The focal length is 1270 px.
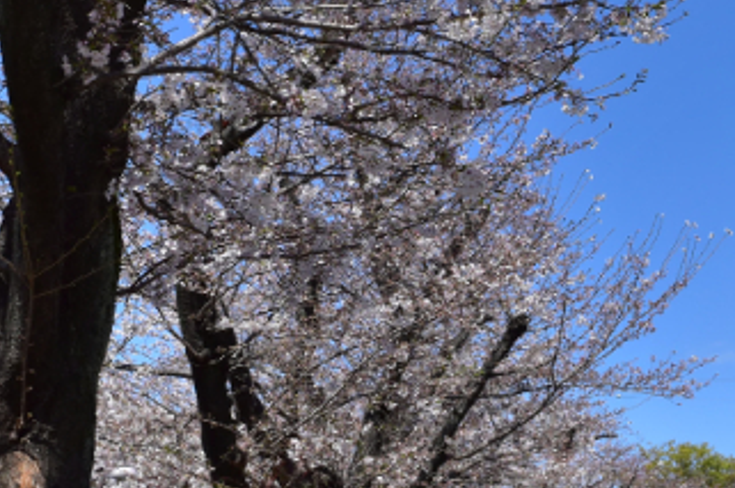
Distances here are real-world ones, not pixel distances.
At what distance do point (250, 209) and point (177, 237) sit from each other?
70.0 inches

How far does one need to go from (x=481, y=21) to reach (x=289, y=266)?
352 centimetres

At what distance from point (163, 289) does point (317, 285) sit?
6.10ft

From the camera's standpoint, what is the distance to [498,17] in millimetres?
6325

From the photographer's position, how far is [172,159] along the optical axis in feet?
24.4

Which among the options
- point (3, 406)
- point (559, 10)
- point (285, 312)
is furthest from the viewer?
point (285, 312)

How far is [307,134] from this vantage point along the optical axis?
8752mm

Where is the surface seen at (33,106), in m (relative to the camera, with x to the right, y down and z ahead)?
(-1.39, -0.57, 5.26)

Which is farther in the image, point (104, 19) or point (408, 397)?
point (408, 397)

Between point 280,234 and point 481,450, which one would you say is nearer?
point 280,234

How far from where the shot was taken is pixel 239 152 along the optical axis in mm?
8240

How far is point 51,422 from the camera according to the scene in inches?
213

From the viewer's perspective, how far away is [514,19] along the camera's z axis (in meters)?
6.52

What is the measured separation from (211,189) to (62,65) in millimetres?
1975

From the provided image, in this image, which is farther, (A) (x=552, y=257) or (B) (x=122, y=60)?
(A) (x=552, y=257)

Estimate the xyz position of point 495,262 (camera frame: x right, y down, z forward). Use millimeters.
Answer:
(1406, 202, 14071)

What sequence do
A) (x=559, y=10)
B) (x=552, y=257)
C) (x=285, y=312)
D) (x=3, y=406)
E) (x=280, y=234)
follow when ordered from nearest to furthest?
(x=3, y=406)
(x=559, y=10)
(x=280, y=234)
(x=285, y=312)
(x=552, y=257)

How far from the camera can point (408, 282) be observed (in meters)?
12.7

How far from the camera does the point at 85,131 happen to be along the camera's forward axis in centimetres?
585

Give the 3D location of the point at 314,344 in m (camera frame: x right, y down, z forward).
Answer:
(-0.52, 0.99, 12.47)

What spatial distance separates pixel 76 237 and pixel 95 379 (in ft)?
2.09

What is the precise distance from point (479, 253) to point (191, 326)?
4.44 meters

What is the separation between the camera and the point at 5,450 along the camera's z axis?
5.29 m
